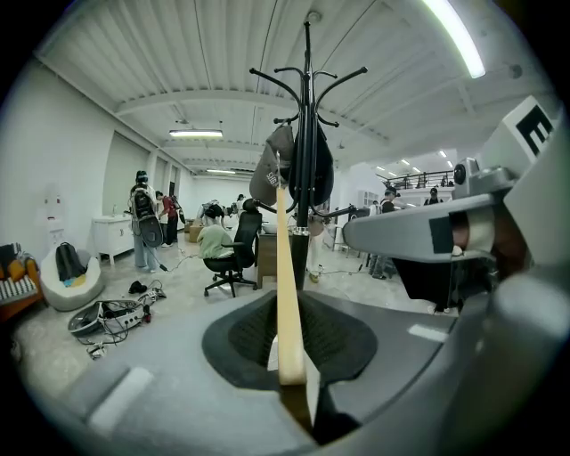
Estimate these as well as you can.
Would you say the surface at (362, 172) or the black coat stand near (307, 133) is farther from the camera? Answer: surface at (362, 172)
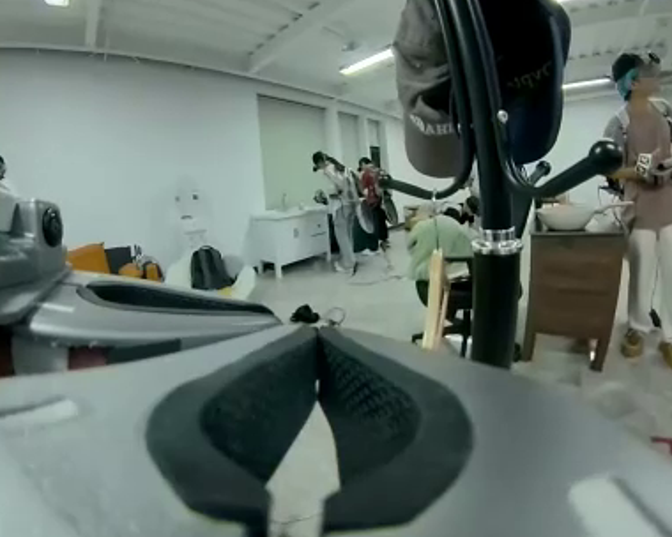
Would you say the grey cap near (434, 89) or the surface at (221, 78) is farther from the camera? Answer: surface at (221, 78)
